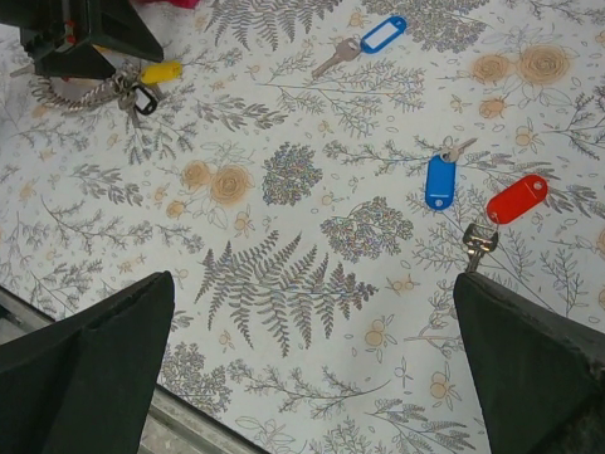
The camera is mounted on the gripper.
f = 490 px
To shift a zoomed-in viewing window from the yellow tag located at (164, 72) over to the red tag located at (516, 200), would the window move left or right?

Right

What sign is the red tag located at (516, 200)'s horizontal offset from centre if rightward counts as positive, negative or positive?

Positive

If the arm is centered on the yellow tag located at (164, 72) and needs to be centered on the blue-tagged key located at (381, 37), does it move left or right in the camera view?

Right

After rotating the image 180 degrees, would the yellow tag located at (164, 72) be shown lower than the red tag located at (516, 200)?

Yes

